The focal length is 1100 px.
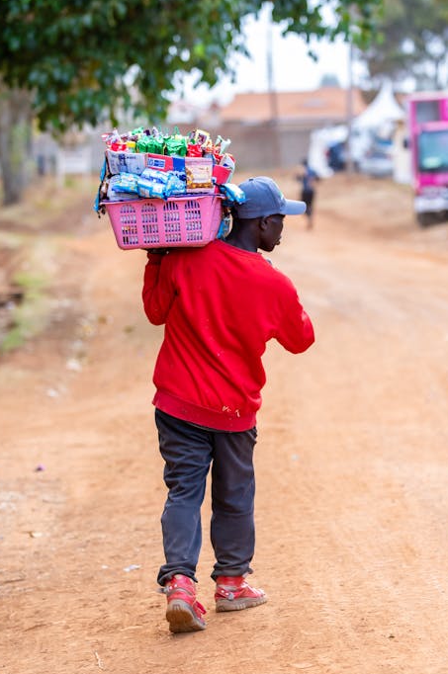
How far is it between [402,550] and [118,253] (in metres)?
19.3

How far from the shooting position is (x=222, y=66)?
12.4 meters

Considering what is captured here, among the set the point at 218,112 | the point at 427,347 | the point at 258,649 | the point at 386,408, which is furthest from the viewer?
the point at 218,112

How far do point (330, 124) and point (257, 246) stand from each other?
57.8 m

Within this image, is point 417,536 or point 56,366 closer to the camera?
point 417,536

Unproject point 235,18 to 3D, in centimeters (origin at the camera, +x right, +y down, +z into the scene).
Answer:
(13, -349, 1204)

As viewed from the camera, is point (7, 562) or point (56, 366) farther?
point (56, 366)

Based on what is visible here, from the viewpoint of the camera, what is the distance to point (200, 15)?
11317 millimetres

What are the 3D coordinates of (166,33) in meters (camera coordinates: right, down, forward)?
(-0.62, -3.26, 11.79)

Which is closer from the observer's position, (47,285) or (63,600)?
(63,600)

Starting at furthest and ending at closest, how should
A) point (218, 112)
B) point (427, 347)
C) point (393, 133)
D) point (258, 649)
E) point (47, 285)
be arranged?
point (218, 112)
point (393, 133)
point (47, 285)
point (427, 347)
point (258, 649)

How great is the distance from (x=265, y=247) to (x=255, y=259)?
4.9 inches

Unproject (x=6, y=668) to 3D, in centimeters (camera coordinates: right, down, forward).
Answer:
(-88, 134, 441)

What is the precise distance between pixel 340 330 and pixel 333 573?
25.7 ft

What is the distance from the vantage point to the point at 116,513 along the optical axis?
22.5ft

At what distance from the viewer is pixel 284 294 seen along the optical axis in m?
4.52

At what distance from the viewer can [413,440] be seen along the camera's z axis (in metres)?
7.99

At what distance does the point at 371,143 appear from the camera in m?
55.6

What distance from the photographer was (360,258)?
22204mm

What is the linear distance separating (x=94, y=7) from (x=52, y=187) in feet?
126

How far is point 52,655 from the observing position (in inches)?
178

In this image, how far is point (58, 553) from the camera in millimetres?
6166

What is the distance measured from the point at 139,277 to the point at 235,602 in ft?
49.5
